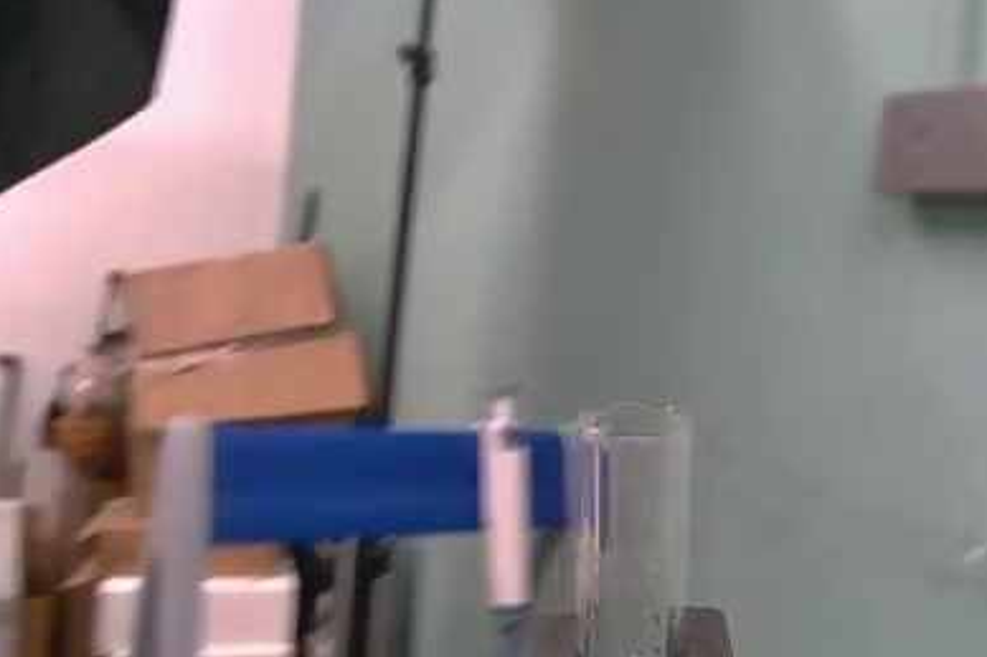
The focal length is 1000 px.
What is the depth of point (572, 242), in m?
1.37
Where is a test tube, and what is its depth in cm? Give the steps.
Location: (640, 617)
Edge pixels: (579, 625), (676, 625)
Apparent size = 676 - 579 = 97 px
Real size ≈ 1.5 cm
Depth = focal length · real size / apparent size = 1000 · 1.5 / 97 = 15.5 cm
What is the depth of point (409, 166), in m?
1.21
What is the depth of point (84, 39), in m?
1.15
